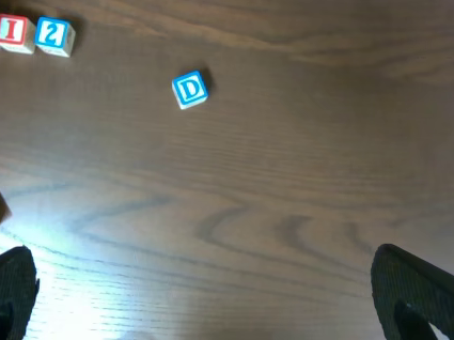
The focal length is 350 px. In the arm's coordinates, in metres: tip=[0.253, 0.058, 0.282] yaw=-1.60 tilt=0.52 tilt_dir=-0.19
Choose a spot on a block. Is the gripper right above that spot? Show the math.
Block: at (56, 34)
Spot straight below the gripper: (176, 199)
Offset right in the image ≈ -0.126 m
Offset up in the image ≈ 0.168 m
Image right, in the arm's axes = (cos(yaw), sin(yaw)) = (cos(-1.60), sin(-1.60)) = (-0.029, -1.000)
Image up, in the arm's axes = (-sin(yaw), cos(yaw)) = (1.000, -0.029)
Move = offset right × image right + offset up × image up = -0.126 × (-0.029, -1.000) + 0.168 × (1.000, -0.029) = (0.172, 0.121) m
Goal = tip + move = (0.253, 0.058) + (0.172, 0.121) = (0.425, 0.179) m
Length of the move = √(0.172² + 0.121²) = 0.210 m
Lined up (within 0.02 m)? 0.210 ≥ 0.02, so no
